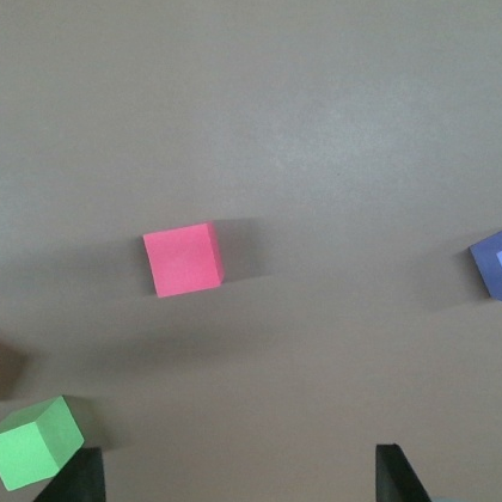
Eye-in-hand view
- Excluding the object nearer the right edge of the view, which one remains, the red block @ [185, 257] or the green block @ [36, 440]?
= the green block
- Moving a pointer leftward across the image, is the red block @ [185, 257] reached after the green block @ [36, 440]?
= no
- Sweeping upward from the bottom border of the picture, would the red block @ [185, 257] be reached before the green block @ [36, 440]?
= no
